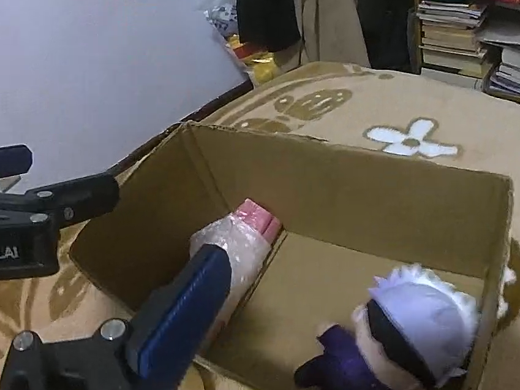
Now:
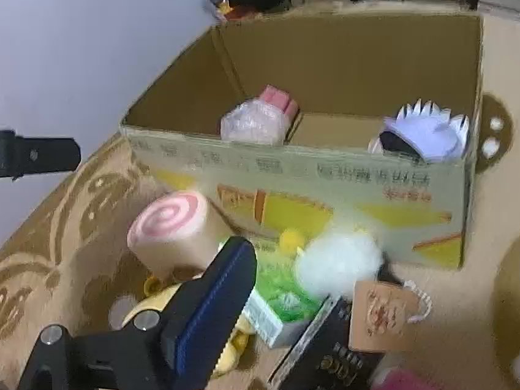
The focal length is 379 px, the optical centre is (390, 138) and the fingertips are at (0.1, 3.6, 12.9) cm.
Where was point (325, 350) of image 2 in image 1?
out of view
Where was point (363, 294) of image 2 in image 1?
out of view
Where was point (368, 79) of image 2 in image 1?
[364, 218]
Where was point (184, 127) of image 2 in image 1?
[144, 248]
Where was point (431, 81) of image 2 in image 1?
[440, 233]
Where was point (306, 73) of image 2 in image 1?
[294, 196]
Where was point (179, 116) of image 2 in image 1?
[142, 230]
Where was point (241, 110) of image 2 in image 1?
[214, 228]
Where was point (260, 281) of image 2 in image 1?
out of view
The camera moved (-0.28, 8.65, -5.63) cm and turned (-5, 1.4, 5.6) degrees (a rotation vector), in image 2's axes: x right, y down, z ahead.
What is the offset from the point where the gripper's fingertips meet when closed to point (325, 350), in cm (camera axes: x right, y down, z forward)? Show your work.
Same point in image 1: out of view, so can't triangulate
Depth by eye ≈ 17.3 cm
Right of the camera ≈ -3.4 cm
Down from the camera ≈ 11.1 cm
Offset = (right, down, depth) - fingertips = (-3.4, 11.1, 17.3) - (0.1, 3.6, 12.9) = (-3.5, 7.5, 4.4) cm
Between the fingers? no
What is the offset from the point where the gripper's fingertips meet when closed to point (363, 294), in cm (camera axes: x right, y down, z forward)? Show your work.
Same point in image 1: out of view, so can't triangulate
Depth by eye ≈ 19.5 cm
Right of the camera ≈ -1.5 cm
Down from the camera ≈ 8.6 cm
Offset = (right, down, depth) - fingertips = (-1.5, 8.6, 19.5) - (0.1, 3.6, 12.9) = (-1.6, 5.0, 6.6) cm
Between the fingers? no
